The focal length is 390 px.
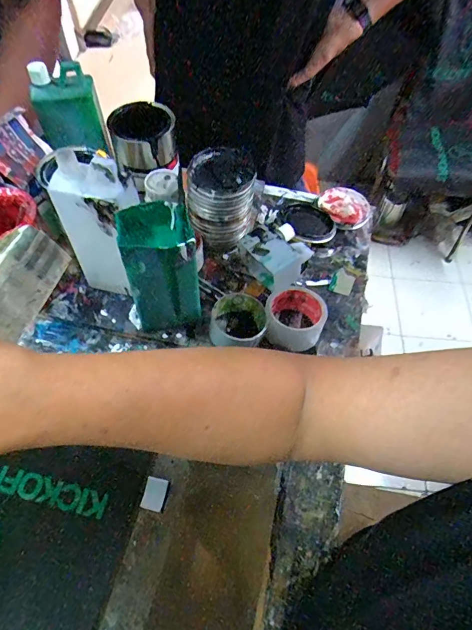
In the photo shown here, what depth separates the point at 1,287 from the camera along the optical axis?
24.3 centimetres

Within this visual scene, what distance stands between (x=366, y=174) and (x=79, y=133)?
1.55 meters

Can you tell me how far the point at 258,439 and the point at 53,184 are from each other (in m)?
0.40

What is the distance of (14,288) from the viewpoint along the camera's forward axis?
249mm

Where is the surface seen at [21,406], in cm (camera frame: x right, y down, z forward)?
(-10.6, 4.6, 18.8)

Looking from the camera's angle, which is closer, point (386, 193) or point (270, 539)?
point (270, 539)

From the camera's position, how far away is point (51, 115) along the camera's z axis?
63.5 cm

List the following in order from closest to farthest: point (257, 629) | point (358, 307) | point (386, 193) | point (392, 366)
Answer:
point (392, 366) < point (257, 629) < point (358, 307) < point (386, 193)

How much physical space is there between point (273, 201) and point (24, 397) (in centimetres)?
70.1

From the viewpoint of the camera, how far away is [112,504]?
47.0 cm

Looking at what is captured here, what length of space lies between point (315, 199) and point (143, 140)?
34.3 centimetres

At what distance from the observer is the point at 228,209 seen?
622 millimetres

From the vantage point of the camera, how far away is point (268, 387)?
286 millimetres

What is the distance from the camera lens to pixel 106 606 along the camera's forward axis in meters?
0.41

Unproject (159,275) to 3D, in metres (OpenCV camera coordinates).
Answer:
(-0.097, -0.049, 0.496)

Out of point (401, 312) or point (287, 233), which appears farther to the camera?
point (401, 312)

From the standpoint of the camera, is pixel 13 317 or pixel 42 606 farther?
pixel 42 606

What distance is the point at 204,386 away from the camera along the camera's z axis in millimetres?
257

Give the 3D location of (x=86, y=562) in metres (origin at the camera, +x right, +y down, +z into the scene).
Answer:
(-0.177, 0.293, 0.435)

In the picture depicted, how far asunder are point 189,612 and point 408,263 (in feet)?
5.78

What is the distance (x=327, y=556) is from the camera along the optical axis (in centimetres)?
44.6

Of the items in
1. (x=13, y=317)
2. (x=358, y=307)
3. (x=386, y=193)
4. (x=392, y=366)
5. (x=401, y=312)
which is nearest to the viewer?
(x=13, y=317)

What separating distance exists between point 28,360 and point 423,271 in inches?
76.13
